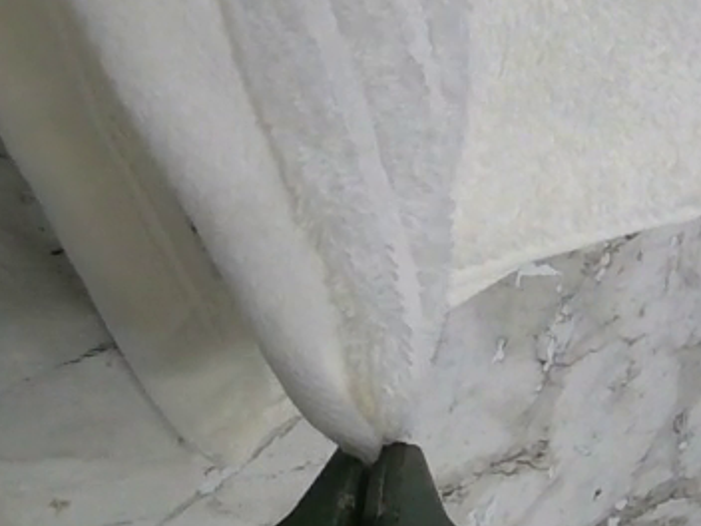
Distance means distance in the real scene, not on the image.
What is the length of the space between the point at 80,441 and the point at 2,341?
0.029 metres

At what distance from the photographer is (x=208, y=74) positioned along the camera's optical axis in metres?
0.136

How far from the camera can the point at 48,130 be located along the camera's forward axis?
14.1 cm

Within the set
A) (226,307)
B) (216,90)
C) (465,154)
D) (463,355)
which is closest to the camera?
(216,90)

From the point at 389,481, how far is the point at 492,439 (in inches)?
5.90

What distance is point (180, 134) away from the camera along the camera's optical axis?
0.136 m

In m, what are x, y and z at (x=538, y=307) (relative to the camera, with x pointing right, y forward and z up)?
(0.054, 0.244, -0.013)

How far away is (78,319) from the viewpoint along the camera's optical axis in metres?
0.162

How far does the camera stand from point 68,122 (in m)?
0.143

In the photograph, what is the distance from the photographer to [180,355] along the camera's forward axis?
17.5 cm

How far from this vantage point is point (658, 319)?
0.288 meters

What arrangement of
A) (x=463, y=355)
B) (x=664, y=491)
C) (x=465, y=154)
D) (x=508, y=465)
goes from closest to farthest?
(x=465, y=154), (x=463, y=355), (x=508, y=465), (x=664, y=491)

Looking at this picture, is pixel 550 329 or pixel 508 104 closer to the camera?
pixel 508 104

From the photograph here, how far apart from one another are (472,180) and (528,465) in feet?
0.399

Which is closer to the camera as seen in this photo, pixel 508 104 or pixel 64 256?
pixel 64 256

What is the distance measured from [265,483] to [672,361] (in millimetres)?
171

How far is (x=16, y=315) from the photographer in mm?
154

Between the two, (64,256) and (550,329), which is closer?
(64,256)

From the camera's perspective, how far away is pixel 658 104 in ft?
0.718

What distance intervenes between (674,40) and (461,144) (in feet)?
0.219

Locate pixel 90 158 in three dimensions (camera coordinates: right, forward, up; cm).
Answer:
(-4.2, 14.7, 1.7)

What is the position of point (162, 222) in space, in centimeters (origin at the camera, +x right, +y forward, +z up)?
(-3.3, 15.8, 0.7)

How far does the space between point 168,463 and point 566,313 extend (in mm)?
126
